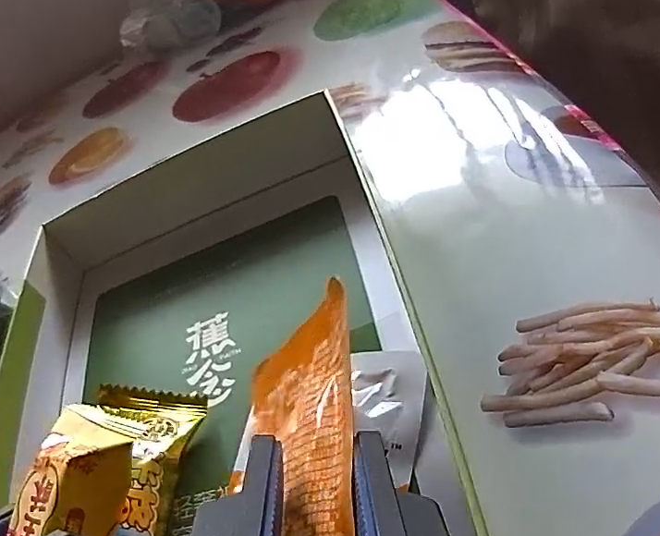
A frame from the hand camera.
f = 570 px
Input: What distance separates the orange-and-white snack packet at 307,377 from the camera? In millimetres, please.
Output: 149 millimetres from the camera.
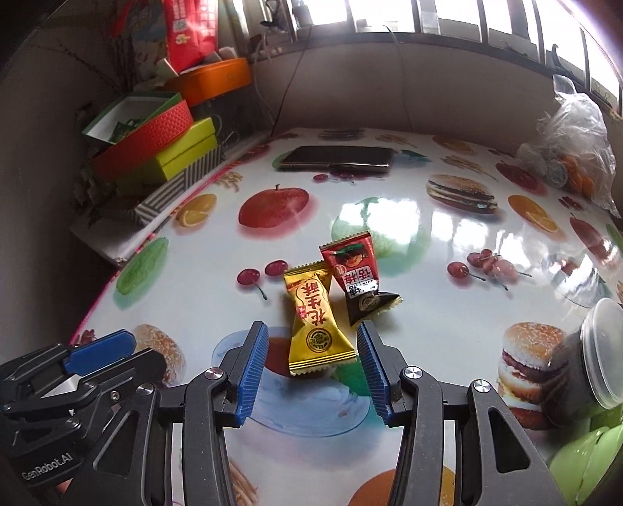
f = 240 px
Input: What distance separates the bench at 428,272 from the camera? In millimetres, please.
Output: 171 millimetres from the camera.
